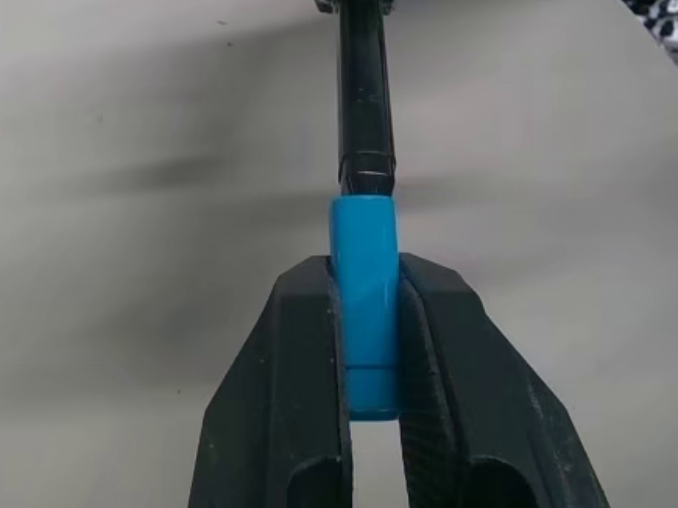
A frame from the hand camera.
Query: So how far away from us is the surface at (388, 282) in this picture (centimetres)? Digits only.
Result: 9.2
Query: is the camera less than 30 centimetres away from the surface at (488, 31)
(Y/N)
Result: Y.
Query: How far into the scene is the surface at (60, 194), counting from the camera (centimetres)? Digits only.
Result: 20.9
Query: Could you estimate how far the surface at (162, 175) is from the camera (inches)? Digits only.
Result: 8.3
